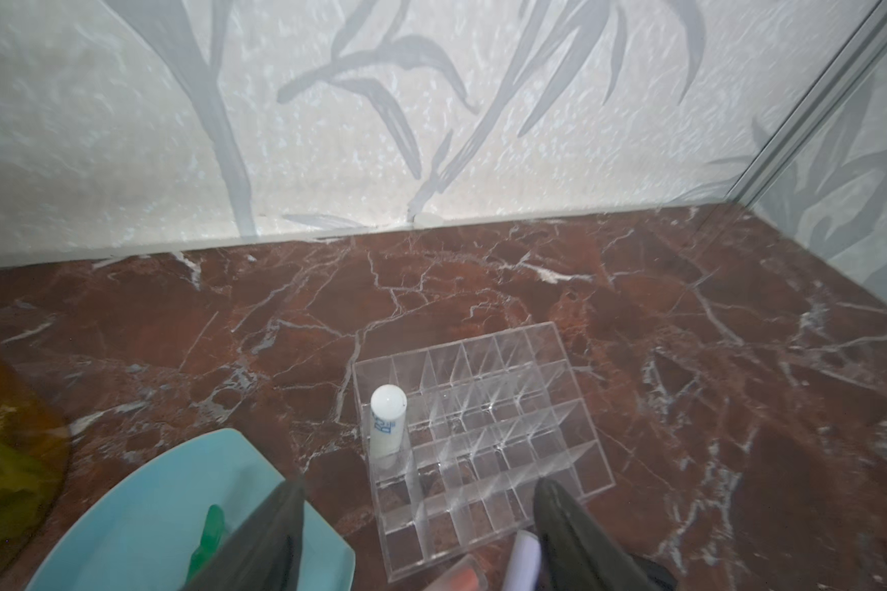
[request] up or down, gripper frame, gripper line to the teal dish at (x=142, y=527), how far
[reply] 11.3 cm down
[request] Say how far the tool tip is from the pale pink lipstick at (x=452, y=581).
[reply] about 13.7 cm
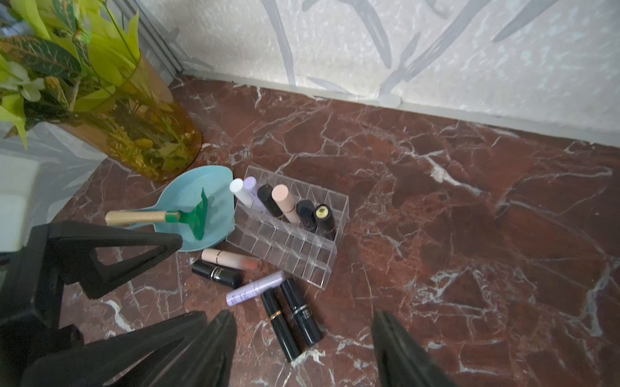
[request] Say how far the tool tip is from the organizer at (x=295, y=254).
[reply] about 21.2 cm
